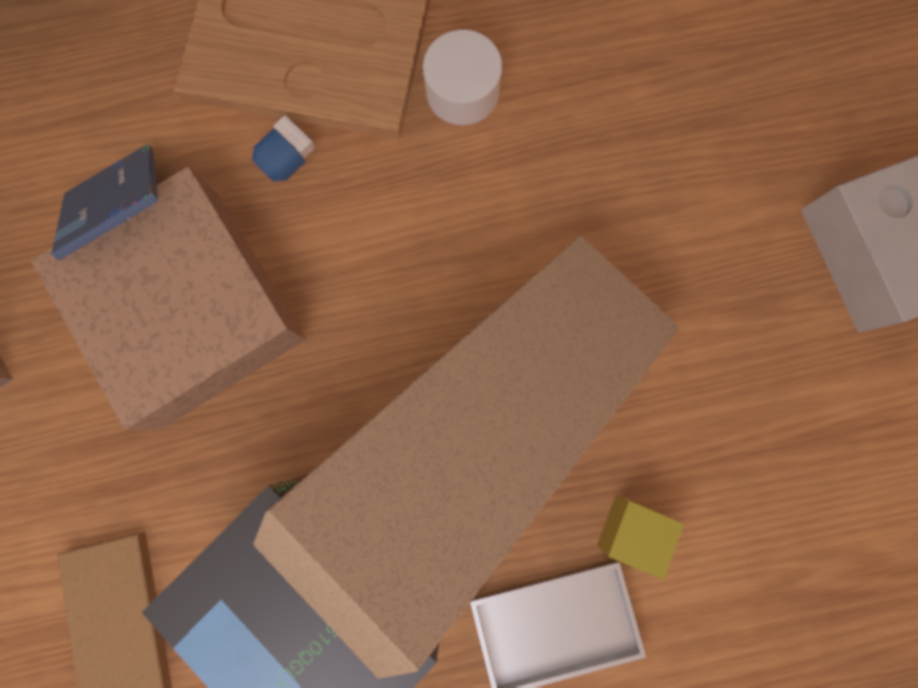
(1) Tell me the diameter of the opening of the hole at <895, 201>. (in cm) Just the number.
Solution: 1.7
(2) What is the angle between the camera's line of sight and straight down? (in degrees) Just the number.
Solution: 7
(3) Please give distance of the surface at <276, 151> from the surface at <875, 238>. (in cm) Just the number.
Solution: 32.3
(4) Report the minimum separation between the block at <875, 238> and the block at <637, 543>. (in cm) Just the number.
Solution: 15.1
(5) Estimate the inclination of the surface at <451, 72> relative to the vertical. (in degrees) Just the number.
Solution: 90
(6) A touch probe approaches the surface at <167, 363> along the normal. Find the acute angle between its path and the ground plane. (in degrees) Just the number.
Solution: 90
